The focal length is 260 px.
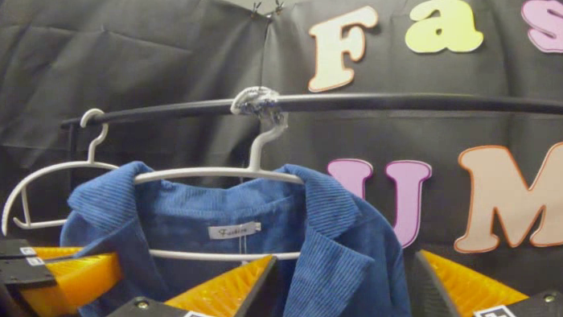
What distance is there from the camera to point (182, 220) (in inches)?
9.24

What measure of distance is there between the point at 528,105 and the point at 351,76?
64.3 cm

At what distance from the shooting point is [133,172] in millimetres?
199

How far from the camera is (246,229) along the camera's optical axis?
0.833ft

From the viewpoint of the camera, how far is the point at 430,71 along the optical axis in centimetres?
59.3

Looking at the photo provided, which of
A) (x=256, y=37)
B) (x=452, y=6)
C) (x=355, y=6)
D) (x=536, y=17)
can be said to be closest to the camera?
(x=536, y=17)

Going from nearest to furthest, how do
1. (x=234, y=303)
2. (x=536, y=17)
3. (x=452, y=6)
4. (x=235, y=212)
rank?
(x=234, y=303) < (x=235, y=212) < (x=536, y=17) < (x=452, y=6)

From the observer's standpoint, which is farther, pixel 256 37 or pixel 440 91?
pixel 256 37

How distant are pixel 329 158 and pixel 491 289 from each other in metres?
0.73

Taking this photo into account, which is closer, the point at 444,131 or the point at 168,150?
the point at 444,131

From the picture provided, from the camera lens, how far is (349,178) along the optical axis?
2.439 feet

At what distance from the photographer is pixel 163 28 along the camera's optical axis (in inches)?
29.87

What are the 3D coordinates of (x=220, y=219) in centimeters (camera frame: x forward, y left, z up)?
(24.8, 6.3, -6.8)

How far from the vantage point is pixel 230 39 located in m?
0.97

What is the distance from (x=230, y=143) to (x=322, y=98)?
729 mm

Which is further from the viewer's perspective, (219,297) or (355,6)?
(355,6)

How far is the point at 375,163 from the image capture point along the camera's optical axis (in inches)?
27.07

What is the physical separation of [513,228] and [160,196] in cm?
69.9

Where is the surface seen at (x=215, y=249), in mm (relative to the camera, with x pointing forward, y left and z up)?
(239, 70, -101)

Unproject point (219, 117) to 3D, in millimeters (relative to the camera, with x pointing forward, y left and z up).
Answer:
(915, 232, 163)

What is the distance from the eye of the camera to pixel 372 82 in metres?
0.71

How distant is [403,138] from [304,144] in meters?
0.34

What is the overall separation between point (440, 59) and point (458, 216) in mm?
494
